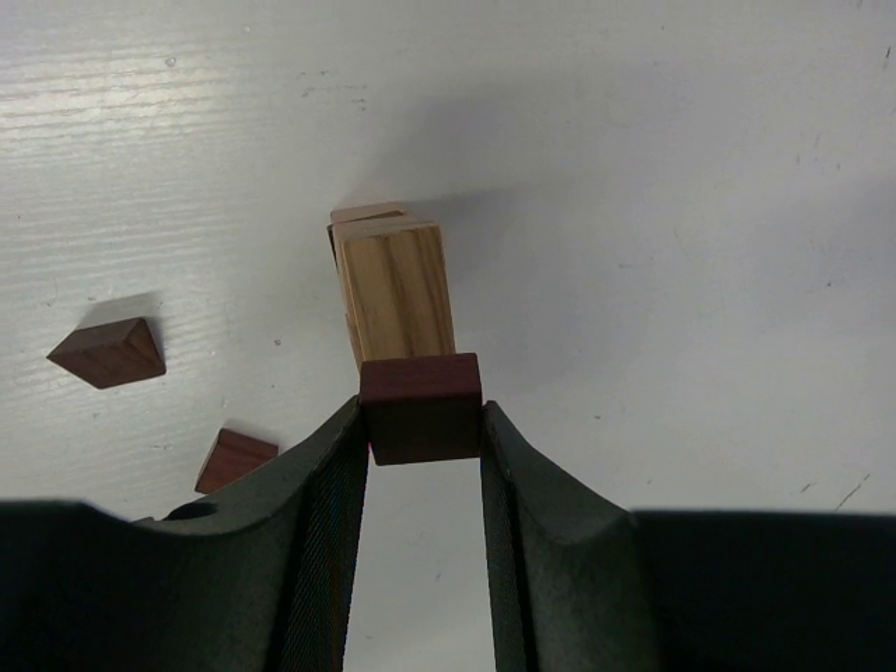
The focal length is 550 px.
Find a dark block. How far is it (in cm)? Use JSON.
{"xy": [422, 402], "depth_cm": 13.1}
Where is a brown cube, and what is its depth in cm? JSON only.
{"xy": [238, 454], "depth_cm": 25.7}
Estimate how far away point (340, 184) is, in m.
0.24
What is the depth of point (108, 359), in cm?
22.0
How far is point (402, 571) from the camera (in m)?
0.32
